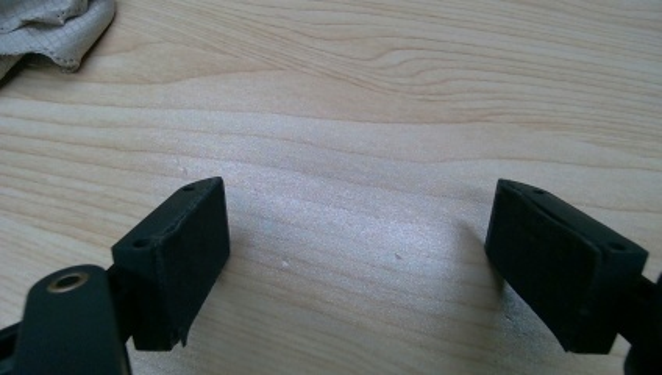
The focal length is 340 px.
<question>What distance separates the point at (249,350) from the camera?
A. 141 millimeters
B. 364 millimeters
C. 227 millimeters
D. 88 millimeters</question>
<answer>D</answer>
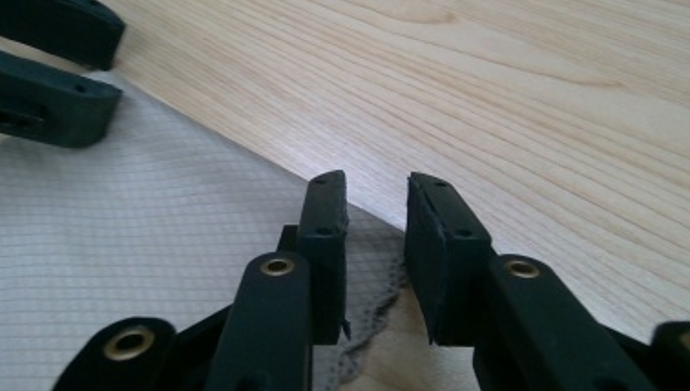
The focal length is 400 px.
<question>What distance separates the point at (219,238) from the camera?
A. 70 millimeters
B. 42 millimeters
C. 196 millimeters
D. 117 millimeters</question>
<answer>D</answer>
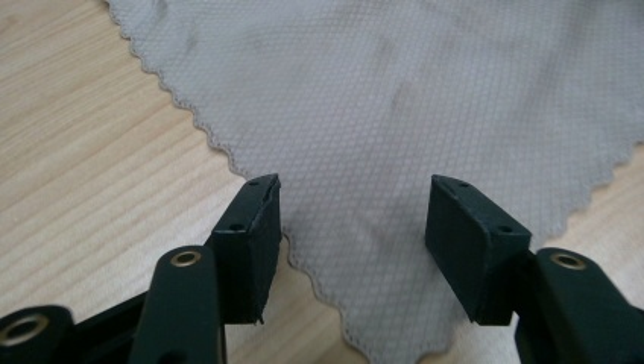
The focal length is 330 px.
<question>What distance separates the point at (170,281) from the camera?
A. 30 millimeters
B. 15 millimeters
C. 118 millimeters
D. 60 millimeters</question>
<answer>D</answer>
